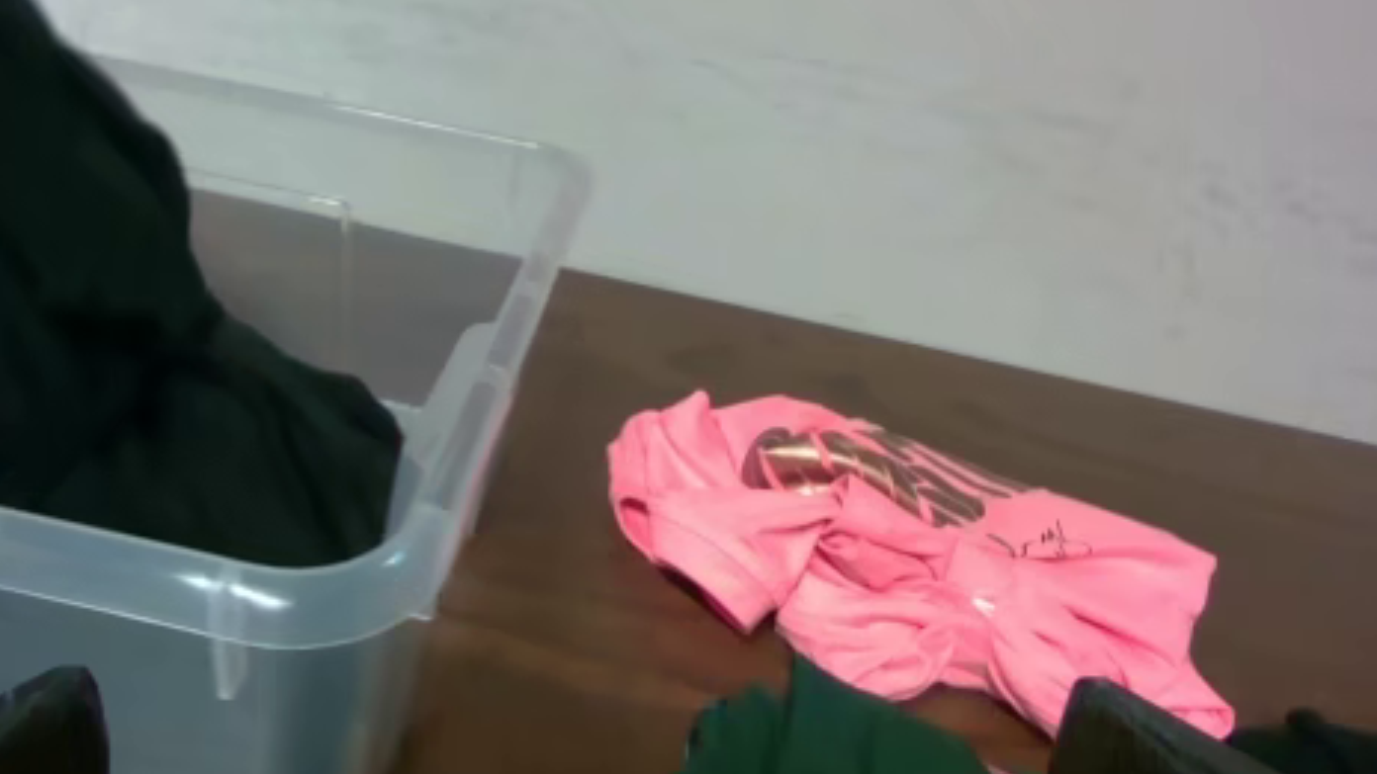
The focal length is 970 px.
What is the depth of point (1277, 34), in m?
0.511
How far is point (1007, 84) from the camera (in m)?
0.539
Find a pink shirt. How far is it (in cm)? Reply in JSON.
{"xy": [930, 570], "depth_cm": 34.2}
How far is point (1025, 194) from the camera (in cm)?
56.7
